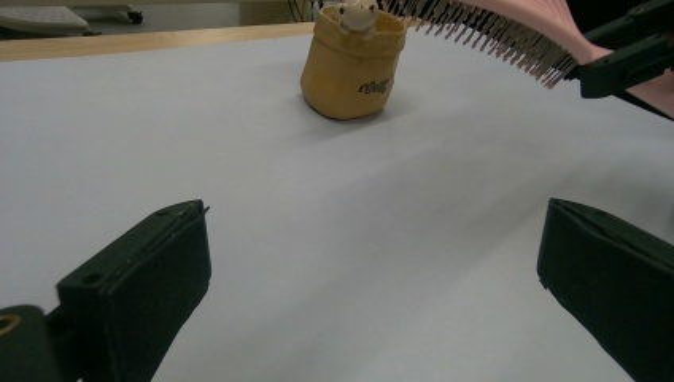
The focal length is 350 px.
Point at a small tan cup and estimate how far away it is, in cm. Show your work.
Pixel: (352, 62)
Edge pixels: (309, 52), (392, 74)
Size in the image = √((392 - 309)² + (74 - 52)²) = 86 px
True size ≈ 7.3 cm
Depth = focal length × true size / size in the image = 350 × 7.3 / 86 = 29.7 cm
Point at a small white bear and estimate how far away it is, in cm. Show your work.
Pixel: (355, 21)
Edge pixels: (339, 19), (375, 19)
Size in the image = 375 - 339 = 36 px
True size ≈ 2.6 cm
Depth = focal length × true size / size in the image = 350 × 2.6 / 36 = 25.3 cm
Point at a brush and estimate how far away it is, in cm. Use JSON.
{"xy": [525, 31], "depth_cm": 16.7}
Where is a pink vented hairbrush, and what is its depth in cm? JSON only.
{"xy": [615, 56], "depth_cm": 19.2}
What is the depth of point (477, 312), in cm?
18.9
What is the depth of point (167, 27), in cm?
186.3
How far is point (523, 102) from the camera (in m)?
0.420
